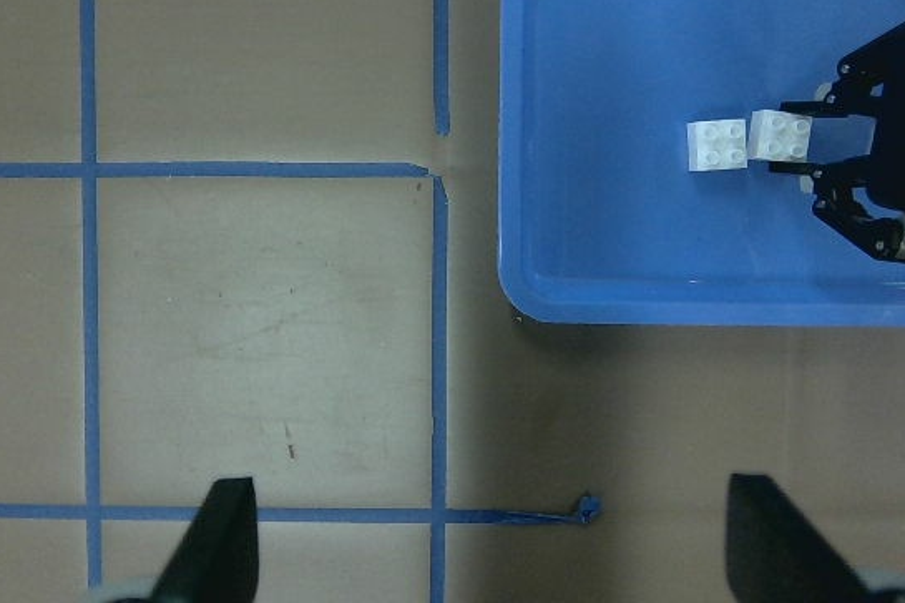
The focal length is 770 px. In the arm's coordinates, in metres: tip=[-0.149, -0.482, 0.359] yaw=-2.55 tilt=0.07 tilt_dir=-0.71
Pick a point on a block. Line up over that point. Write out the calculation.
Block: at (714, 142)
Going straight down, the gripper lands at: (465, 269)
Gap right in the image ≈ 0.163 m
Gap up in the image ≈ 0.085 m
Image right, in the arm's axes = (cos(yaw), sin(yaw)) = (cos(-2.55), sin(-2.55)) = (-0.830, -0.558)
Image up, in the arm's axes = (-sin(yaw), cos(yaw)) = (0.558, -0.830)
Move = gap right × image right + gap up × image up = 0.163 × (-0.830, -0.558) + 0.085 × (0.558, -0.830) = (-0.088, -0.162) m
Target = tip + move = (-0.149, -0.482) + (-0.088, -0.162) = (-0.237, -0.644) m
Distance to move = √((-0.088)² + (-0.162)²) = 0.184 m
Already lined up (within 0.02 m)? 0.184 ≥ 0.02, so no
